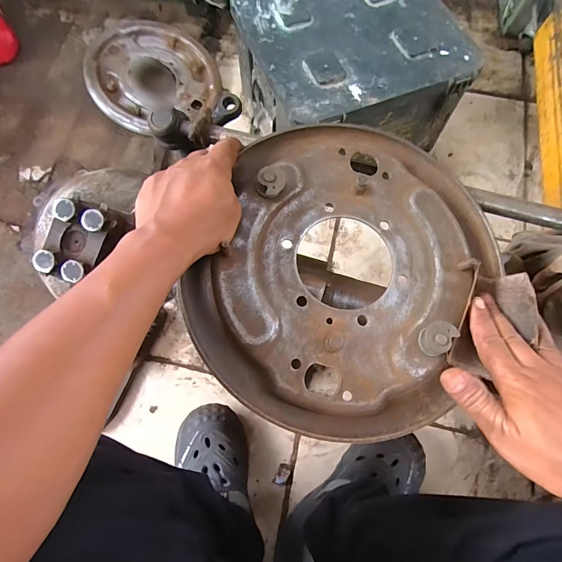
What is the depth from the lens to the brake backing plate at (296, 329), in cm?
32.2
